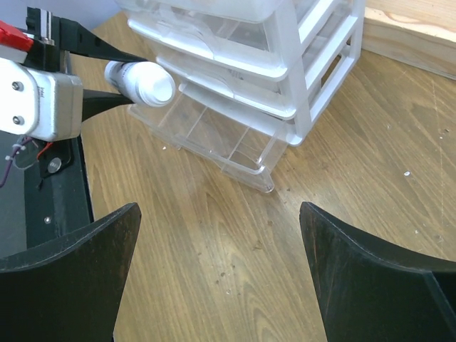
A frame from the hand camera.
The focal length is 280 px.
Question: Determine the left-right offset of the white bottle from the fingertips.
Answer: left by 7 centimeters

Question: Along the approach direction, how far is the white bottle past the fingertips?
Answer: about 14 centimeters

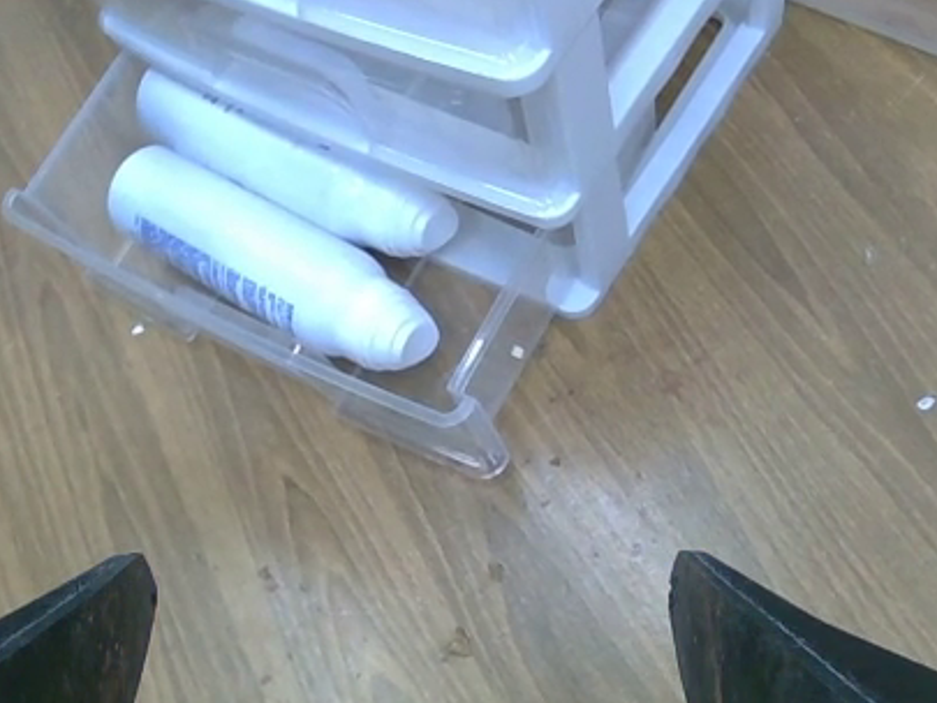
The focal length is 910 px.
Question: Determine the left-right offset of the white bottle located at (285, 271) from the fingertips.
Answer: left by 5 centimeters

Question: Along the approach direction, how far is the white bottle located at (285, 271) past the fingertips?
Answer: about 20 centimeters

